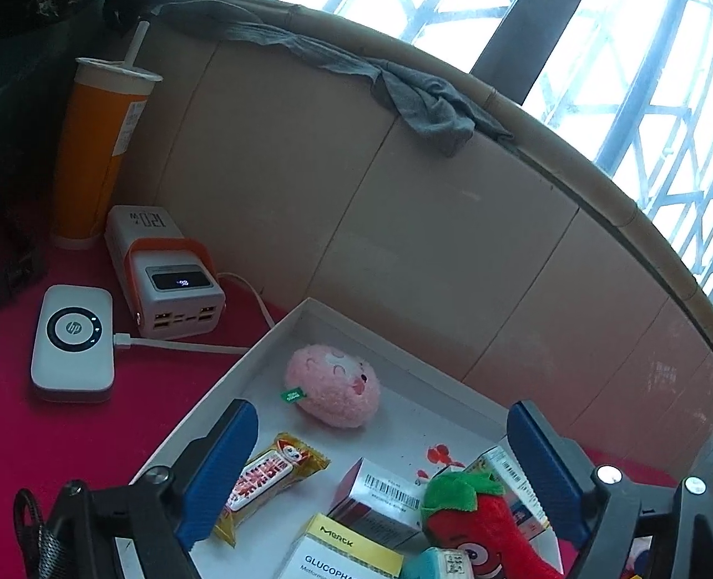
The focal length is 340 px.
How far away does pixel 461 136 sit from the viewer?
0.253 meters

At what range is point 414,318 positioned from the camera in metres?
0.336

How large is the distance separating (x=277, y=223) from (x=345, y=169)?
0.267 feet

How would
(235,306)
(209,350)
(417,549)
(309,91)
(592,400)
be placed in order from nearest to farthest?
(417,549) → (209,350) → (309,91) → (235,306) → (592,400)

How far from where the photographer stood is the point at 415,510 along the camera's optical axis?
161 millimetres

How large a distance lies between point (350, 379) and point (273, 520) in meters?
0.110

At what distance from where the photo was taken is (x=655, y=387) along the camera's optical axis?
34.3cm

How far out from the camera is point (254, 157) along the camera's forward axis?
29.1cm

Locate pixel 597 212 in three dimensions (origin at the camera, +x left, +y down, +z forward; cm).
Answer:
(-27.7, -9.4, 31.8)

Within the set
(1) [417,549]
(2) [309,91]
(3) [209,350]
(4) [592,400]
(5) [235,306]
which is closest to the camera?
(1) [417,549]

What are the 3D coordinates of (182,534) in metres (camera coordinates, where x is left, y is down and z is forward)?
(0.040, 0.053, 0.054)

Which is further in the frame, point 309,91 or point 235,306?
point 235,306

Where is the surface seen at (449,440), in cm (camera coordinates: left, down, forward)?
(-8.4, 13.8, 28.3)

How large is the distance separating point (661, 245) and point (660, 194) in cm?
26.9

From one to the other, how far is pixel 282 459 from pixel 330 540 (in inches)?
2.02

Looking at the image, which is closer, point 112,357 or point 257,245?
point 112,357

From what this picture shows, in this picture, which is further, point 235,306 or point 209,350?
point 235,306

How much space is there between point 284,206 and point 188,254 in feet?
0.325

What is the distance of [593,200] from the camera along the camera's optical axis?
1.000 feet

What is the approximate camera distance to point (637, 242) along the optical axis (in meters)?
0.316

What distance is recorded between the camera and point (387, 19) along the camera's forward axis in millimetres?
408

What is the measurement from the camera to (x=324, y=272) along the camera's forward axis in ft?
1.071

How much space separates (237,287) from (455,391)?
0.237m
